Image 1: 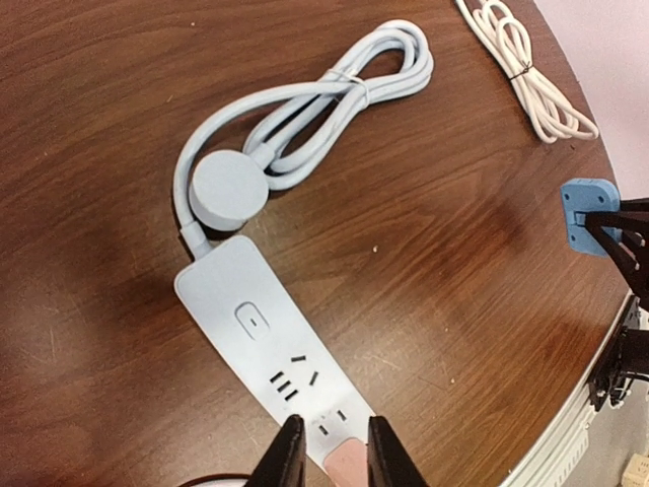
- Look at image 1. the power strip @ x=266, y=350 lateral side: left
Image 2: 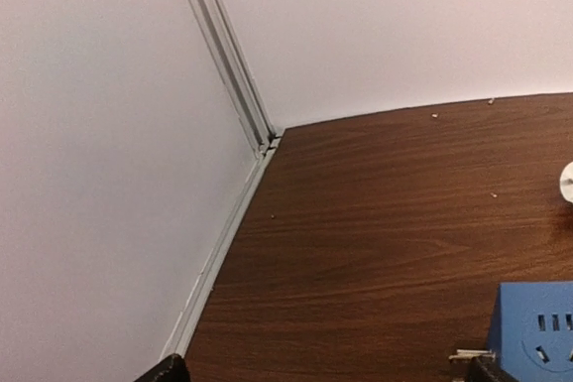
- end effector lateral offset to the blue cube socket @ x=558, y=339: right by 9 centimeters
